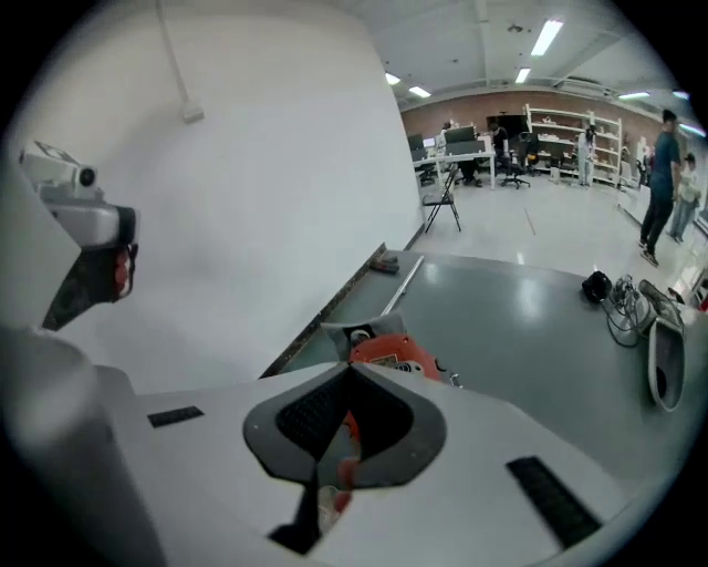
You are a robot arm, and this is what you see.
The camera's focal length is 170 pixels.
[request] how far apart the spot at [294, 287] and the spot at [325, 188]
I need it in meters.
[reply] They're about 0.629 m apart.
[request] What depth does the camera see the spot at [413, 245] at, in meters?
[reply] It's 2.007 m away.
[request] For my depth test, please say which of the spot at [297, 361] and the spot at [461, 172] is the farther object.
[reply] The spot at [461, 172] is the farther one.
[request] which is nearer, the spot at [279, 308] or the spot at [378, 334]
[reply] I'd say the spot at [378, 334].
